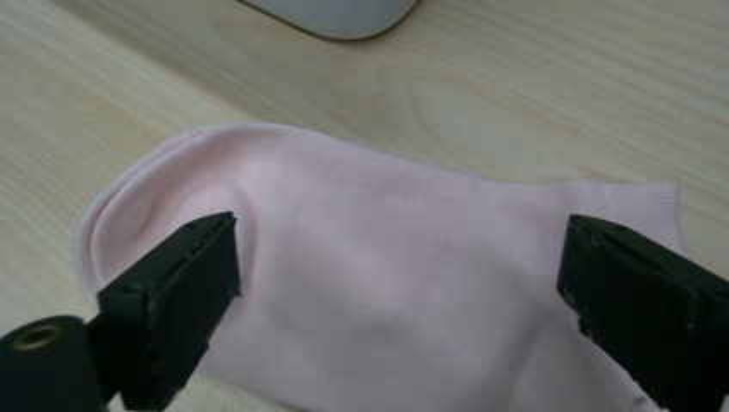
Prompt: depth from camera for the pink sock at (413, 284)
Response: About 118 mm

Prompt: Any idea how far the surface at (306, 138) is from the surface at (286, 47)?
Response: About 48 mm

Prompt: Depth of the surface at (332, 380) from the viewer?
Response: About 110 mm

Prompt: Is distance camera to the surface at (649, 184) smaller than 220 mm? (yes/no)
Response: Yes

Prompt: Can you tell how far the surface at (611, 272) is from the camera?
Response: About 74 mm

